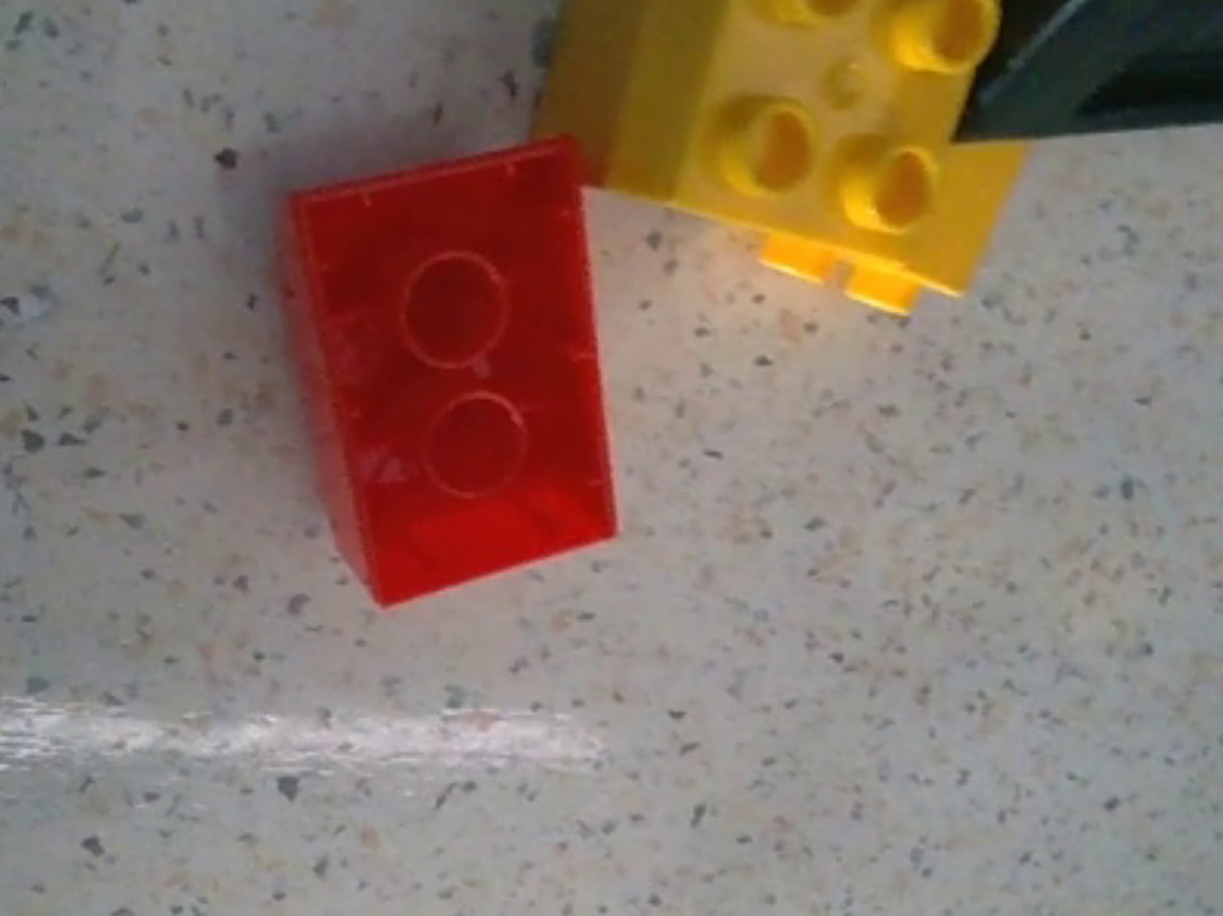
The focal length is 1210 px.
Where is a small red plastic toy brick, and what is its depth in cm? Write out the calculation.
Location: (441, 311)
Endpoints: (418, 171), (501, 567)
Size in pixels = √((501 - 418)² + (567 - 171)²) = 405 px
Physical size ≈ 4.6 cm
Distance from the camera = focal length · physical size / size in pixels = 1210 · 4.6 / 405 = 13.7 cm
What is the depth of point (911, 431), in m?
0.191
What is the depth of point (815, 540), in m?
0.193
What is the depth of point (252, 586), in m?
0.160
